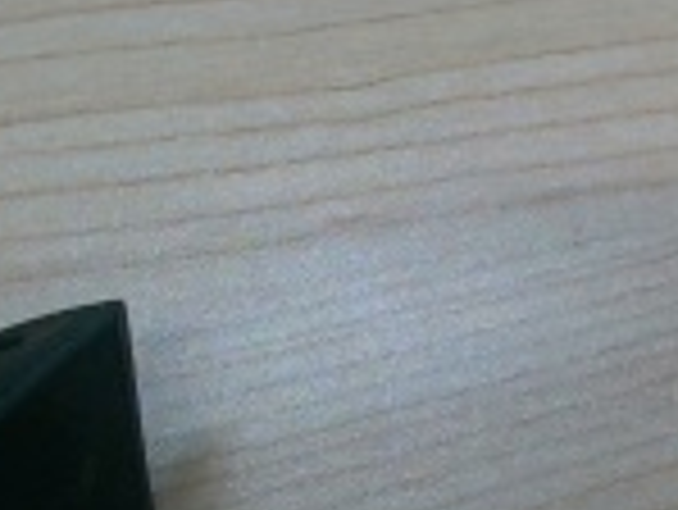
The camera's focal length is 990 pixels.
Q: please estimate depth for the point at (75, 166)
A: 132 millimetres.
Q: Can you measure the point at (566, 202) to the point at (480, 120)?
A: 16 millimetres.
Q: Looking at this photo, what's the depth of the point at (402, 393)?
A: 114 millimetres.
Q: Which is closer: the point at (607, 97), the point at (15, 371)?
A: The point at (15, 371).
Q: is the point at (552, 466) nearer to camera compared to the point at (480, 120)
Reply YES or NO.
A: YES.
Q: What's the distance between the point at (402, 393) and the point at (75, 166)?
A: 51 millimetres.
